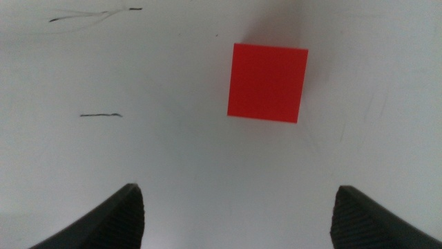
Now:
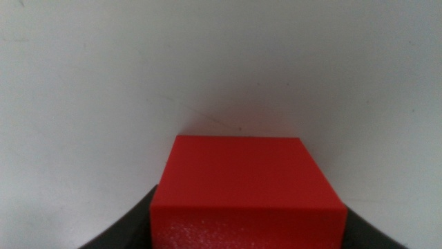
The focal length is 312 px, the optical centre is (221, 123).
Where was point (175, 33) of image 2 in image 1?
out of view
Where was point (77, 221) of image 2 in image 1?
[25, 16]
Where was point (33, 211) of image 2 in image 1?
[5, 13]
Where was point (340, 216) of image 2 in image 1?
on the gripper
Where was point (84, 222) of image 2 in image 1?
[29, 16]
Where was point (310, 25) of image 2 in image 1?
out of view
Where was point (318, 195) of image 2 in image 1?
on the gripper
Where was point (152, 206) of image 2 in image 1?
on the gripper
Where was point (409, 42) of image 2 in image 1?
out of view
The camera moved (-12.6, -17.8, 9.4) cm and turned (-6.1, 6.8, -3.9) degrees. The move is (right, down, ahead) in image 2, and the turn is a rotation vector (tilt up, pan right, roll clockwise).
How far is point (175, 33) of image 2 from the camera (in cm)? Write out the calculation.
Match in image 1: out of view, so can't triangulate
Depth ≈ 11.7 cm
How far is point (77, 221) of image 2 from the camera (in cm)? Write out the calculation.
Match in image 1: (25, 16)
Lens distortion: small
With the camera's turn undone = (25, 16) rotated by (6.1, -6.8, 3.9) degrees = (-32, -51)
Parallax in y = -51 - 221 = -272 px
Pixels from centre = -51 - 123 = -174 px
Depth = (focal length · move down - pixels from centre · move ahead) / parallax = (312 · (-17.8) - (-174) · 9.4) / (-272) = (-5553.6 - (-1635.6)) / (-272) = -3918 / (-272) = 14.4 cm
